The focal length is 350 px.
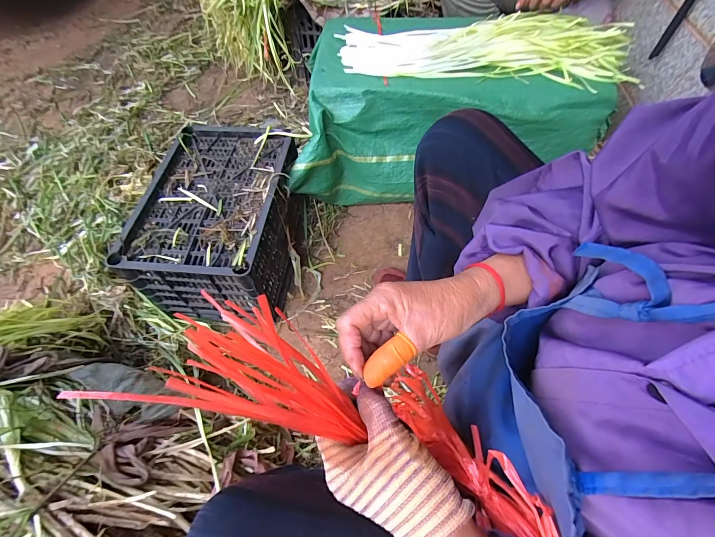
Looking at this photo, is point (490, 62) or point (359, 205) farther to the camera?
point (359, 205)

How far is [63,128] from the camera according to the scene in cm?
113.8

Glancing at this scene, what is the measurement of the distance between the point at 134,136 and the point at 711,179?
1.349 meters

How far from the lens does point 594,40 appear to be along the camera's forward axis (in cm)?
75.5

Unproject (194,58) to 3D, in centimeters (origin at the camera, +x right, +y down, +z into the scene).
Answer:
(-61.9, -79.9, 132.7)

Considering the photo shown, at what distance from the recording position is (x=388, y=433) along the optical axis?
0.842 feet

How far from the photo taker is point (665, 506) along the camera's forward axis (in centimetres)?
16.0

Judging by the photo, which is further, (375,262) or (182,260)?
(375,262)

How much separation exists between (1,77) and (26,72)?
0.086 meters

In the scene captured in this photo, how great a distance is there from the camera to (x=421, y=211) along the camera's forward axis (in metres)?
0.510

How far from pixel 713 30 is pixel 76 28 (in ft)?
6.866

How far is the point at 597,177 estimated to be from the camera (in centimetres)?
30.5

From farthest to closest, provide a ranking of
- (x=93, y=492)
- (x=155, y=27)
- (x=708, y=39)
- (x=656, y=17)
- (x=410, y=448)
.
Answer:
1. (x=155, y=27)
2. (x=656, y=17)
3. (x=708, y=39)
4. (x=93, y=492)
5. (x=410, y=448)

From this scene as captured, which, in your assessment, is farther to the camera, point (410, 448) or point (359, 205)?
point (359, 205)

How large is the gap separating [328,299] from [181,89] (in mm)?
1007

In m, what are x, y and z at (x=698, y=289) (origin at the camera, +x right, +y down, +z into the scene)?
(0.197, 0.012, 0.201)

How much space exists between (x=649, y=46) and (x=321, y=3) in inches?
33.64

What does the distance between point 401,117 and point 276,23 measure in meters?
0.556

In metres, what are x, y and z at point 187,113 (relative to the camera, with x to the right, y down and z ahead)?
(-0.574, -0.525, 1.181)

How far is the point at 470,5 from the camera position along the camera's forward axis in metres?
0.915

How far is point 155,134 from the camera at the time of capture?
111.6 cm

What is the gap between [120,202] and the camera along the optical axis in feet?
2.893

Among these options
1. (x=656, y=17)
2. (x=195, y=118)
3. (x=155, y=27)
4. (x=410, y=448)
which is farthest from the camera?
(x=155, y=27)
